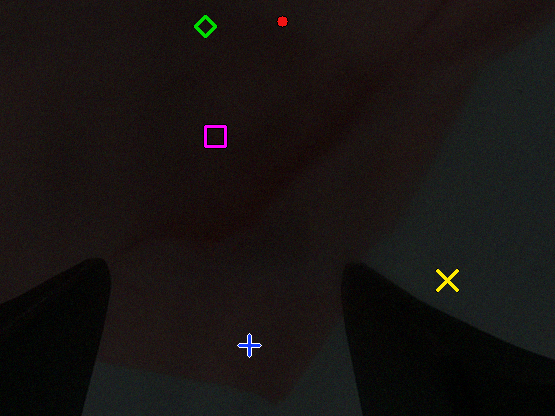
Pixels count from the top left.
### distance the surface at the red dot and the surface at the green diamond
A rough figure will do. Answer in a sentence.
The vector from the surface at the red dot to the surface at the green diamond has a length of 3 centimetres.

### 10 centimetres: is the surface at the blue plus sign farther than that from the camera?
yes

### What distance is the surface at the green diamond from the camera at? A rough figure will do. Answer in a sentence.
From the viewpoint of this photo, the surface at the green diamond is 19 centimetres away.

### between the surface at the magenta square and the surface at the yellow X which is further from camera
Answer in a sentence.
Between the surface at the magenta square and the surface at the yellow X, the more distant from the lens is the surface at the yellow X.

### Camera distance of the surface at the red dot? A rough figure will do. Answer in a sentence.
The surface at the red dot appears at a camera distance of 19 centimetres.

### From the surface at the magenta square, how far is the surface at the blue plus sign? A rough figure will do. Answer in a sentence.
The distance separating the surface at the magenta square and the surface at the blue plus sign is roughly 10 centimetres.

